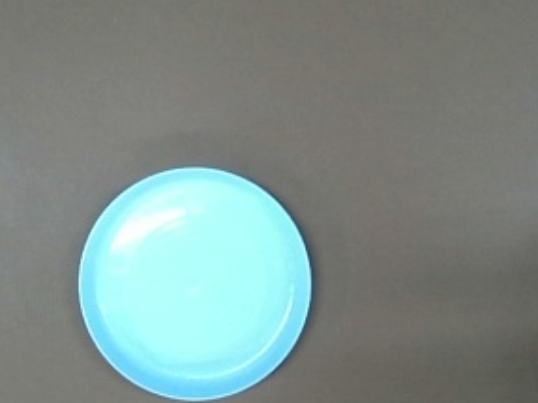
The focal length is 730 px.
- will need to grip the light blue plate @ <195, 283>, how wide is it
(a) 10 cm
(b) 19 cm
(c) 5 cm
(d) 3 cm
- b
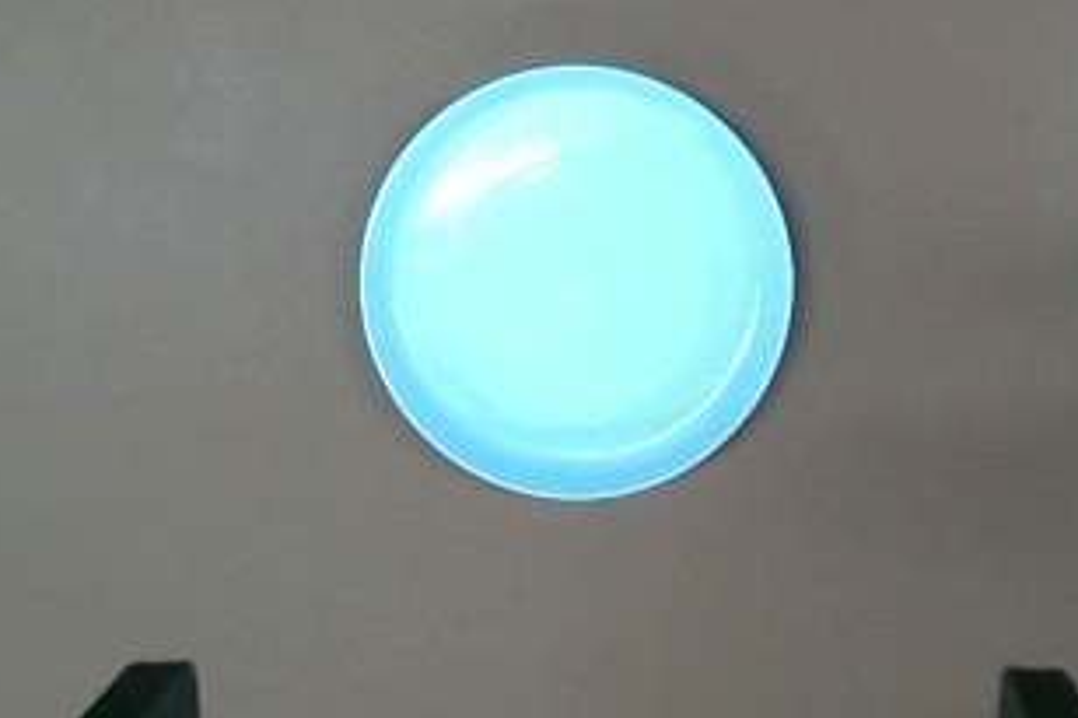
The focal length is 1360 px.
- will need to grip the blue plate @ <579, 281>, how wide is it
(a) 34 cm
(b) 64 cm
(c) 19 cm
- c
